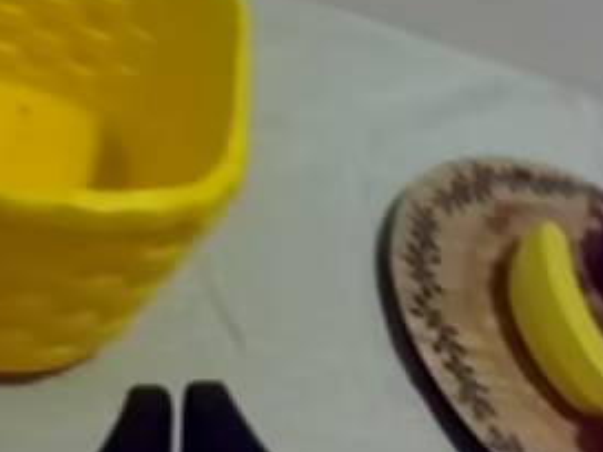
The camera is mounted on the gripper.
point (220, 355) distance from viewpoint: 382mm
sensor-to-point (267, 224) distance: 463mm
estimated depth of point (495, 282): 480mm
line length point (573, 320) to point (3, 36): 343mm
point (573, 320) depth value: 435mm
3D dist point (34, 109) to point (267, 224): 143mm
